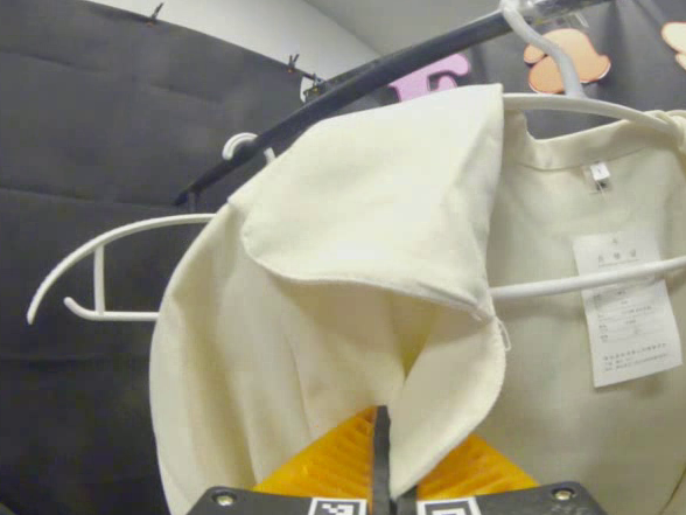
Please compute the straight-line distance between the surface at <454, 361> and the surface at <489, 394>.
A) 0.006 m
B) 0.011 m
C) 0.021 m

C

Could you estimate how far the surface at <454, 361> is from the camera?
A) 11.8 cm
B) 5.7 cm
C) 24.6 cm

A

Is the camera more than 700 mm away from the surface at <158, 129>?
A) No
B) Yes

B

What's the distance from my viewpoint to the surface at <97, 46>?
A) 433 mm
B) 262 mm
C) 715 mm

C

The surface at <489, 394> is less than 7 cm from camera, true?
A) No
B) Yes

A

